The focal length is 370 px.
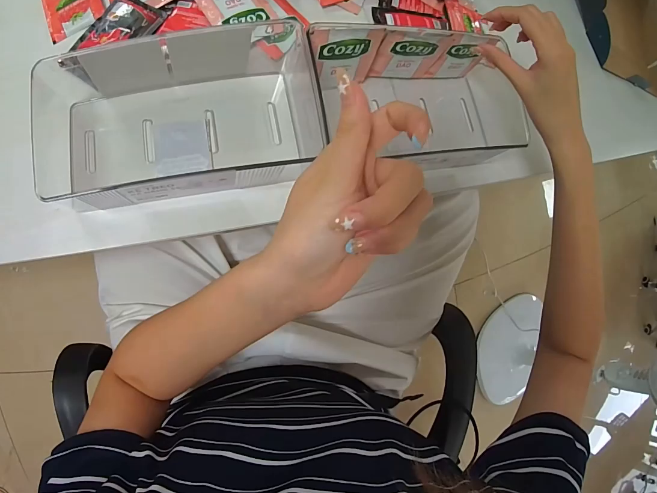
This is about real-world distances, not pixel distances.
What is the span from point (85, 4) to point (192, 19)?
0.399 ft

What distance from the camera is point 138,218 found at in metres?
0.266

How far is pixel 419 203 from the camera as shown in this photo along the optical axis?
0.591ft

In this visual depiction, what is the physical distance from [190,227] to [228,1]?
0.221 meters

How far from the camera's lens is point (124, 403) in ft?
0.838

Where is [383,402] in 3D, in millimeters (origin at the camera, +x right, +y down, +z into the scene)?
(87, 224, 496)

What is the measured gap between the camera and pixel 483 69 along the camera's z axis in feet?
1.227

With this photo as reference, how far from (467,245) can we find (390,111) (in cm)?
37.8

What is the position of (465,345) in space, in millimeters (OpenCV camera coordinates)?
(212, 151, 521)

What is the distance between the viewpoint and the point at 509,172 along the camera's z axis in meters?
0.372

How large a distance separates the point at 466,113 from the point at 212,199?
275 millimetres

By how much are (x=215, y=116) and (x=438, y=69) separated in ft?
0.731

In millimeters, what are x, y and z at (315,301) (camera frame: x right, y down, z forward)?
(-6, 30, 199)

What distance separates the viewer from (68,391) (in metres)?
0.361

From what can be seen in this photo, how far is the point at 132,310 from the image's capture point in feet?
1.390

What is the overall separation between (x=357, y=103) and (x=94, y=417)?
308 millimetres

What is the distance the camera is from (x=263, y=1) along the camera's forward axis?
29.8cm

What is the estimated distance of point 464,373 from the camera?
1.693ft
